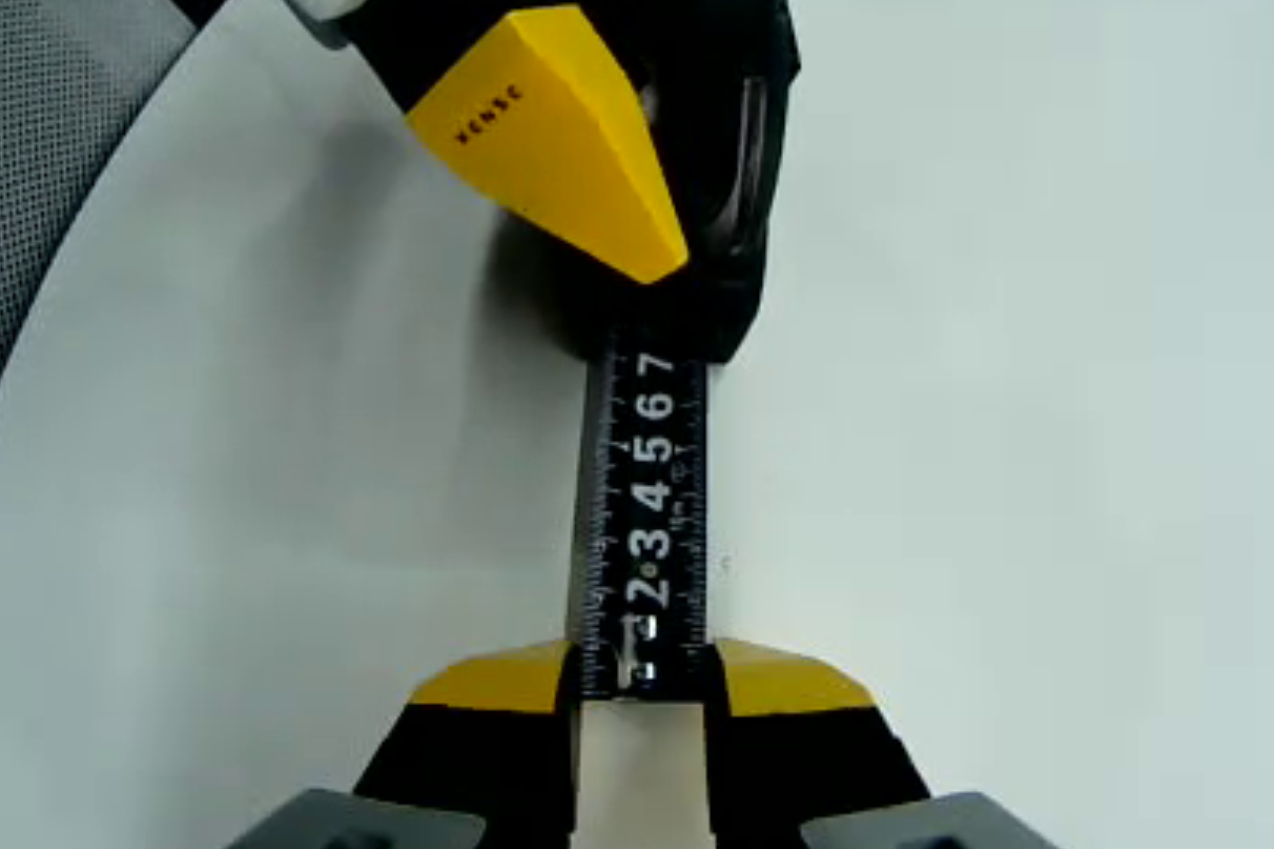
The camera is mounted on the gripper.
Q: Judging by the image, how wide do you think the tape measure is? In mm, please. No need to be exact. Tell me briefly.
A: About 23 mm, judging by the image.
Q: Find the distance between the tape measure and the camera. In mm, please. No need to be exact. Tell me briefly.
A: Roughly 125 mm.
